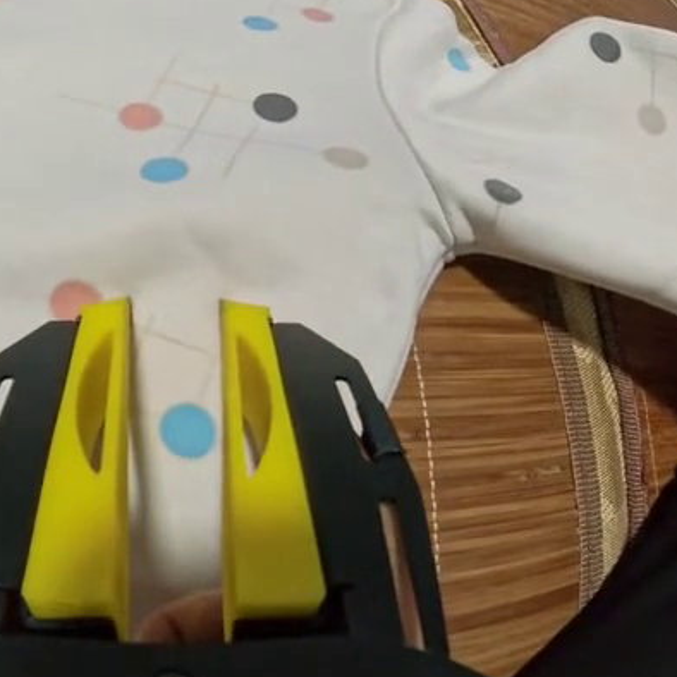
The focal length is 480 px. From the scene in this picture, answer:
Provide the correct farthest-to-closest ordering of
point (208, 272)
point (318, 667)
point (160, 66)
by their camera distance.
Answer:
point (160, 66) > point (208, 272) > point (318, 667)

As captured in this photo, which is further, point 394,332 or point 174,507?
point 394,332

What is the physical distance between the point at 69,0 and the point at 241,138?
0.556ft

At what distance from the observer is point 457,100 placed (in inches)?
10.12

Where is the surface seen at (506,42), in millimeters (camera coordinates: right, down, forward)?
(151, -232, 349)

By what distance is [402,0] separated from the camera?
29.2cm

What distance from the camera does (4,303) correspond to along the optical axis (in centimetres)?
15.1

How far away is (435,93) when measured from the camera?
26.5cm

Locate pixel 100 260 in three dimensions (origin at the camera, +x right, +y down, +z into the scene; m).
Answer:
(-0.092, -0.032, 0.171)

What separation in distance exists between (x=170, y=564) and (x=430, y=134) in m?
0.223

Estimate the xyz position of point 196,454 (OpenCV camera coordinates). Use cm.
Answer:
(-4.7, 4.0, 15.7)

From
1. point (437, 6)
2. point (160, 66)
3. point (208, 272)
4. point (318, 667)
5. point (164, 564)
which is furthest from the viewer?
point (437, 6)

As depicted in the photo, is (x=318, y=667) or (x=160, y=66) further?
(x=160, y=66)

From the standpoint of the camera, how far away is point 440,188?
0.217 metres

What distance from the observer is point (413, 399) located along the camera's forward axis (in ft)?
0.655

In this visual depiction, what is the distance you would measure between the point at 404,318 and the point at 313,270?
0.041 metres

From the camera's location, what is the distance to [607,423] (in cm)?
23.4

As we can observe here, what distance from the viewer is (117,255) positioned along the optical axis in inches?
6.84

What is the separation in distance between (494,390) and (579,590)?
0.104 m

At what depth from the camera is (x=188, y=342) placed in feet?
0.559

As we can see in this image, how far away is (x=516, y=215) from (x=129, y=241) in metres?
0.165

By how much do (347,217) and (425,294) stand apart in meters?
0.046

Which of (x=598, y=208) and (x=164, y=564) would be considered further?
(x=598, y=208)
